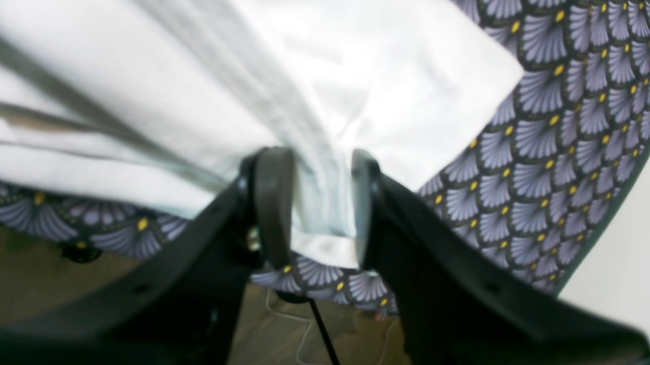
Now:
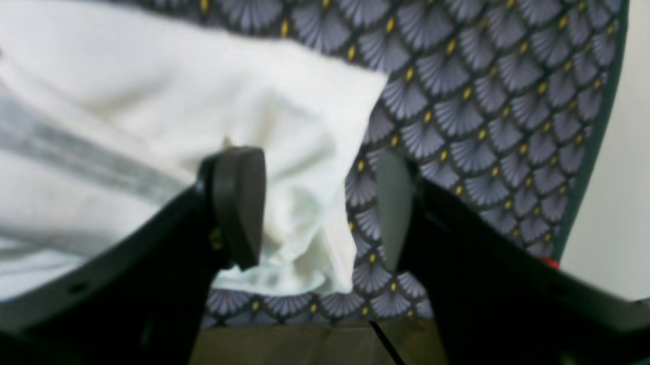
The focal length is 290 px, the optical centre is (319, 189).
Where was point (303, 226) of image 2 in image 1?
hidden
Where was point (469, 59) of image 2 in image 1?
[564, 89]
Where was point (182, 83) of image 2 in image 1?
[334, 1]
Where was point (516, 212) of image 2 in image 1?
[542, 247]
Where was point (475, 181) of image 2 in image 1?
[523, 206]
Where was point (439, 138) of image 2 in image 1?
[511, 155]
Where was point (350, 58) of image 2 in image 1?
hidden
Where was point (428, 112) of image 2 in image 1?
[512, 127]
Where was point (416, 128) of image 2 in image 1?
[496, 138]
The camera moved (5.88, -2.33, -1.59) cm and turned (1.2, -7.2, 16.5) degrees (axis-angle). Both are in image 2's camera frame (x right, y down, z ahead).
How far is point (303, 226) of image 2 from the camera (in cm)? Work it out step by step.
Match in image 1: hidden, so can't triangulate
Depth by eye ~ 15.2 cm
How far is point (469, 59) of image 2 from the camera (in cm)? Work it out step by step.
Match in image 1: (564, 89)
Lens distortion: small
Corrected for the turn = (564, 89) rotated by (-1.2, 7.2, -16.5) degrees = (586, 7)
Parallax in x = 586 - 469 = 117 px
Pixels from centre = 586 - 319 = 267 px
Depth = (focal length * move right - pixels from centre * move ahead) / parallax = (290 * 5.88 - 267 * (-1.59)) / 117 = (1705.2 - (-424.53)) / 117 = 2129.73 / 117 = 18.2 cm
